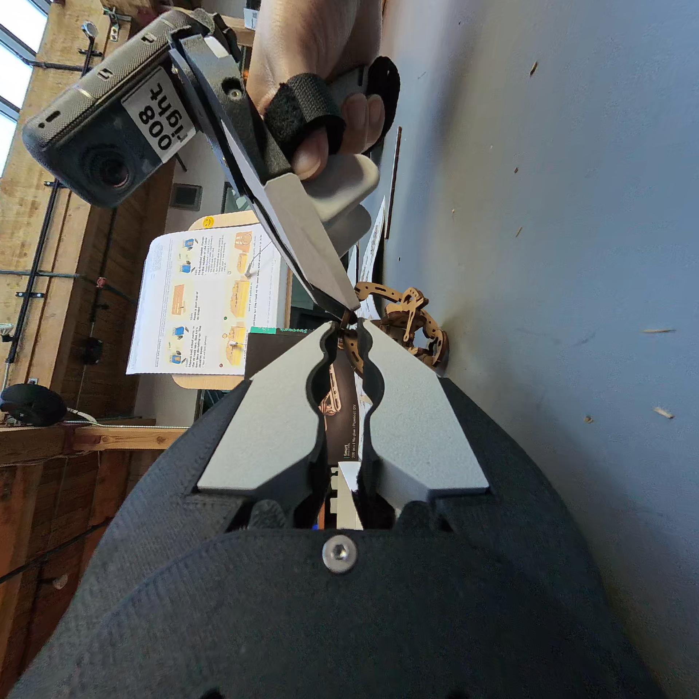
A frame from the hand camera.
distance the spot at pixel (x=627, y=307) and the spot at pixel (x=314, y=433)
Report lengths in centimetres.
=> 7.9 cm
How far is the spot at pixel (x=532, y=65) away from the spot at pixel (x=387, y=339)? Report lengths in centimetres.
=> 10.6 cm
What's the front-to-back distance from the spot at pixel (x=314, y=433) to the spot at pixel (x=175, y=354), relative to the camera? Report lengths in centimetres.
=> 47.0 cm
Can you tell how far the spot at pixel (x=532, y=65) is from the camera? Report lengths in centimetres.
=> 10.0 cm
